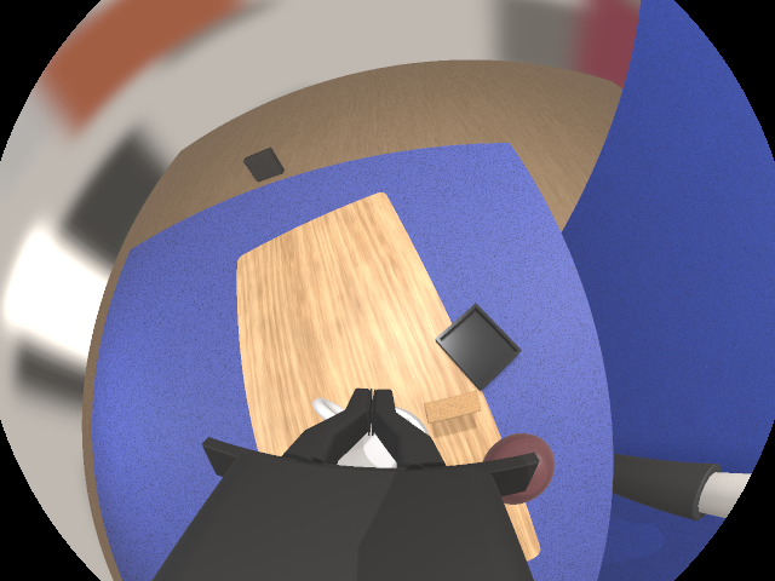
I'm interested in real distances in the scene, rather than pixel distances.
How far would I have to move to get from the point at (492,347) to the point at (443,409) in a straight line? 10 cm
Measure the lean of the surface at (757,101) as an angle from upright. 0°
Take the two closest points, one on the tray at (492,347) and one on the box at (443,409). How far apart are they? 1 cm
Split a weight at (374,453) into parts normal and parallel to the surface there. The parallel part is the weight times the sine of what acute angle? 1°
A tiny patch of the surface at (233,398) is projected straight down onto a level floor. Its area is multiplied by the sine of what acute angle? 90°
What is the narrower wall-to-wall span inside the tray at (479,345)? 5 cm
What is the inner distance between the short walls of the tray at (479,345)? 6 cm
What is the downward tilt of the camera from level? 62°
